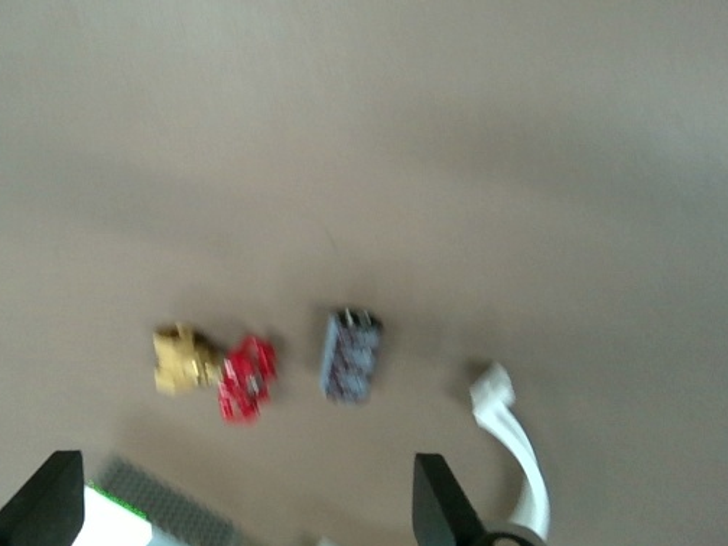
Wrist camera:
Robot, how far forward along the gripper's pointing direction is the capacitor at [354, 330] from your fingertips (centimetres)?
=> 14.3 cm.
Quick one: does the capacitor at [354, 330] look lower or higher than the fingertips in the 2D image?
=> Higher.
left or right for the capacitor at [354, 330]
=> Right.
